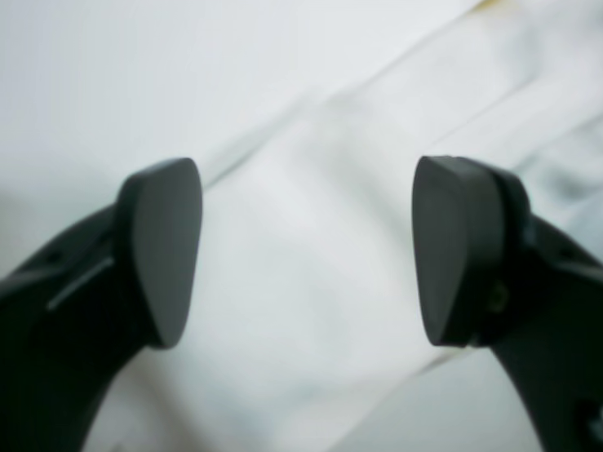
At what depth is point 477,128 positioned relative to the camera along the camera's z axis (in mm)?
252

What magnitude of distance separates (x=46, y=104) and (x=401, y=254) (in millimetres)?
206

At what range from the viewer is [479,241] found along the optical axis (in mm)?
78

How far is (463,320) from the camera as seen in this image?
0.085 meters

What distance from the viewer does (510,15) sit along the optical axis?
0.257 metres

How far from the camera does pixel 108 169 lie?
0.775 ft

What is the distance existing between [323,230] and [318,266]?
20mm

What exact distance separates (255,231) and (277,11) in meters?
0.125

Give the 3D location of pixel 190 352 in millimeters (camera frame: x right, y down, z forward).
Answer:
(-57, 65, 234)

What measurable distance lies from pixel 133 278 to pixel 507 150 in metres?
0.233

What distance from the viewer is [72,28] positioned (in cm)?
23.9

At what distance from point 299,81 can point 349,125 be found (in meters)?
0.037

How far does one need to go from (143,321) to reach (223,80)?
184 millimetres

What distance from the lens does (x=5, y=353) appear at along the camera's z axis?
0.064 m

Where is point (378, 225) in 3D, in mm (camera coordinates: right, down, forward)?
(43, 0, 245)

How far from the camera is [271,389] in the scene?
236 millimetres

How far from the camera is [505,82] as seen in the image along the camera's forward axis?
0.254 meters

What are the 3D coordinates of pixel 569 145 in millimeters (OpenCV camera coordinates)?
(161, -48, 257)
